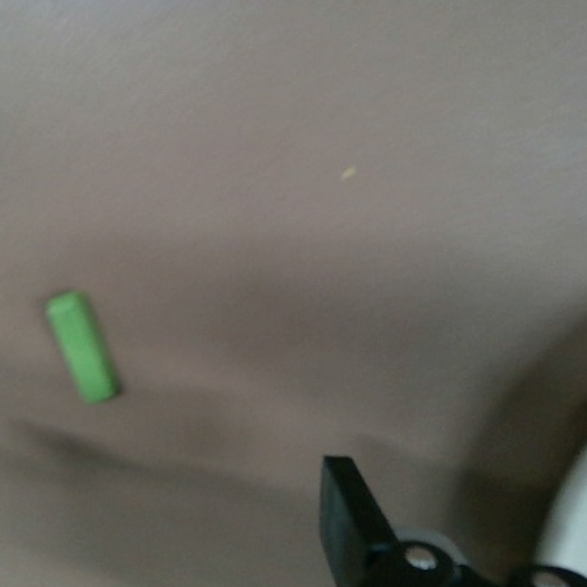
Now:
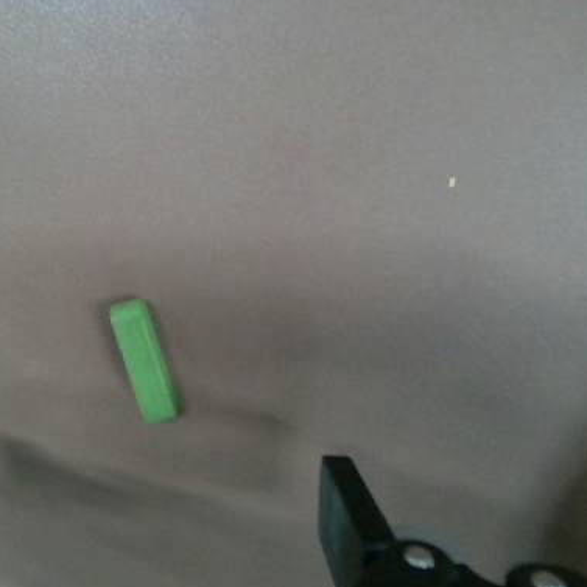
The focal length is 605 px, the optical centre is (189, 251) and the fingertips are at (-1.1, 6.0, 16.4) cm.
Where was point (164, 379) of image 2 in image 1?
[101, 363]
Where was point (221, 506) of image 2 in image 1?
[164, 476]
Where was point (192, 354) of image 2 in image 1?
[129, 339]
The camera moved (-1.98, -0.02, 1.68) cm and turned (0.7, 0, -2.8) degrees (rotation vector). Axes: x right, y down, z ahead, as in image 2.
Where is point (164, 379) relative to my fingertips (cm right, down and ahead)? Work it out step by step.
Same point in image 1: (101, 363)
Lens distortion: small
Corrected for the turn = (101, 363) rotated by (-0.7, 0, 2.8) degrees = (95, 366)
Disparity in x = 95 - 164 = -69 px
Pixels from centre = 95 - 189 = -94 px
Depth = (focal length * move right - pixels from centre * move ahead) / disparity = (605 * (-1.98) - (-94) * 1.68) / (-69) = (-1197.9 - (-157.92)) / (-69) = -1039.98 / (-69) = 15.1 cm
Right of the camera = (x - centre x) * depth / focal length = (164 - 189) * 15.1 / 605 = -0.6 cm
Down from the camera = (y - centre y) * depth / focal length = (379 - 251) * 15.1 / 605 = 3.2 cm
Offset = (right, down, depth) - fingertips = (-0.6, 3.2, 15.1) - (-1.1, 6.0, 16.4) = (0.5, -2.8, -1.3) cm
Between the fingers? no
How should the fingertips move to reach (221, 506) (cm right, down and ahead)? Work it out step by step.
Same point in image 1: (164, 476)
Lens distortion: small
Corrected for the turn = (164, 476) rotated by (-0.7, 0, 2.8) degrees = (153, 483)
Disparity in x = 153 - 221 = -68 px
Pixels from centre = 153 - 189 = -36 px
Depth = (focal length * move right - pixels from centre * move ahead) / disparity = (605 * (-1.98) - (-36) * 1.68) / (-68) = (-1197.9 - (-60.48)) / (-68) = -1137.42 / (-68) = 16.7 cm
Right of the camera = (x - centre x) * depth / focal length = (221 - 189) * 16.7 / 605 = 0.9 cm
Down from the camera = (y - centre y) * depth / focal length = (506 - 251) * 16.7 / 605 = 7.0 cm
Offset = (right, down, depth) - fingertips = (0.9, 7.0, 16.7) - (-1.1, 6.0, 16.4) = (2.0, 1.0, 0.3) cm
Between the fingers? maybe
